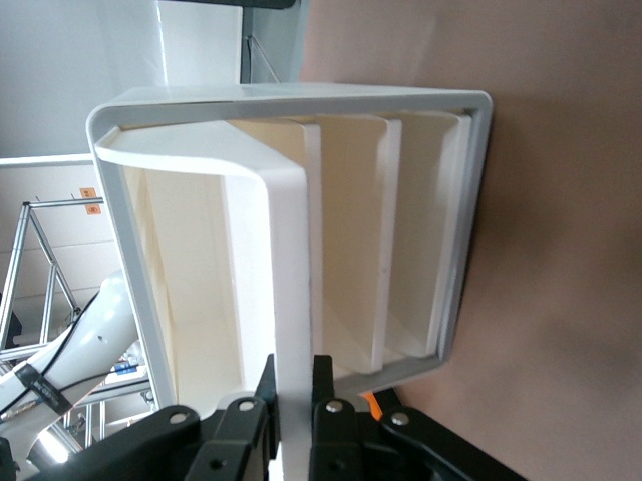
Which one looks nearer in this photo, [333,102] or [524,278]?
[333,102]

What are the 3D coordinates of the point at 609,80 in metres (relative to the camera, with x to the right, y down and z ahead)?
(0.175, -0.101, 0.237)

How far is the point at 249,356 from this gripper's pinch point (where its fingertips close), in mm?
170

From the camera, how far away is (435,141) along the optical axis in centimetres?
33.7

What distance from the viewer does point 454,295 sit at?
38.3 cm

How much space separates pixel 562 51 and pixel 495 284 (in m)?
0.186

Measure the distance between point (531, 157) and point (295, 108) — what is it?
0.182 m

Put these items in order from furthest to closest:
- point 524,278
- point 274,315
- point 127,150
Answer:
point 524,278, point 127,150, point 274,315

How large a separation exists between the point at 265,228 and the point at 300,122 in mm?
173

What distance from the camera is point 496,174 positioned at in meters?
0.327

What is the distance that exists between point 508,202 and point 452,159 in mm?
58

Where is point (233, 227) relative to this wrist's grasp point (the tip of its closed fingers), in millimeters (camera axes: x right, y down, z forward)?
(-56, -75, 120)

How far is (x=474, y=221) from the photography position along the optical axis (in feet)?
1.173

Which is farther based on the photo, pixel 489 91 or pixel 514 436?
pixel 514 436

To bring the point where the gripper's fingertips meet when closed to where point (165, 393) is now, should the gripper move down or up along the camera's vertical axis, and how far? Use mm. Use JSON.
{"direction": "down", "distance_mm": 53}

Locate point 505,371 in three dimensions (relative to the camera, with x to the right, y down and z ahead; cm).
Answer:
(16.2, 11.3, 34.5)

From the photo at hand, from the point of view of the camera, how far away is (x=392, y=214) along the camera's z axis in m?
0.325

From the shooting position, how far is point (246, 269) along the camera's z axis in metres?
0.258

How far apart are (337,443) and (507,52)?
1.041 feet

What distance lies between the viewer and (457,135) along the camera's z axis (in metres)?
0.321

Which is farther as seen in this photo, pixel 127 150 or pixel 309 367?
pixel 127 150

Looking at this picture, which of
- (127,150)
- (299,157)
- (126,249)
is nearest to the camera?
(127,150)

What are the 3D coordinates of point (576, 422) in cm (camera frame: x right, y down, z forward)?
(18.8, 13.2, 28.7)

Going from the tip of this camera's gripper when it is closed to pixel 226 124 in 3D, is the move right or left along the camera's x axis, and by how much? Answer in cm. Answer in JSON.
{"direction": "left", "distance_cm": 4.3}

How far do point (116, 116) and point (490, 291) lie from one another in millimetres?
319

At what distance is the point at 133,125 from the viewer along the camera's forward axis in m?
0.213

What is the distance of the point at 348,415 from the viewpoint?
4.63 inches
